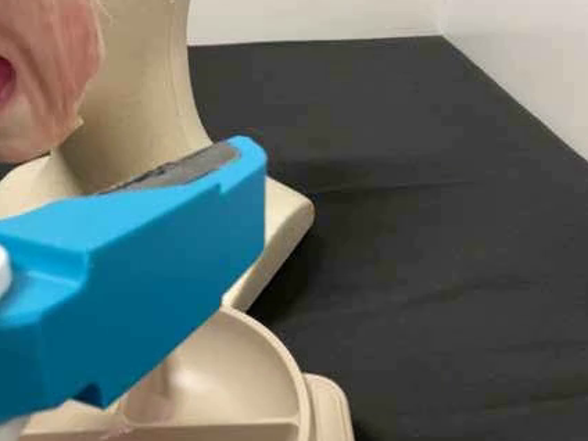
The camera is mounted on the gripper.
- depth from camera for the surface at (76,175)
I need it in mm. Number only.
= 379
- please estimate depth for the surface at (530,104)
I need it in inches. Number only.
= 29.5
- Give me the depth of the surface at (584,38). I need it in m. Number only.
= 0.626
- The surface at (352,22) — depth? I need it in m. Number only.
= 1.108
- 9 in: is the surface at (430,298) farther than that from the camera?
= yes
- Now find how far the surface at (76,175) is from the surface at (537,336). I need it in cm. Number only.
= 30.7
